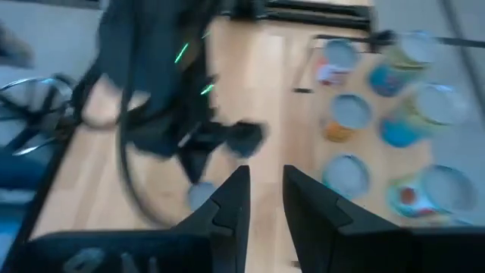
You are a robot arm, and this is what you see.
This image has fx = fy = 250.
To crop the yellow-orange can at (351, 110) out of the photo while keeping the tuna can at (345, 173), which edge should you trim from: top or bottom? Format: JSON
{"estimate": "top"}
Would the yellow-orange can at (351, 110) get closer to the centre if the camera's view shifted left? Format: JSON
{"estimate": "no"}
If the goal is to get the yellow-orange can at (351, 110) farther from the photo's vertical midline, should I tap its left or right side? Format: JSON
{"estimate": "left"}
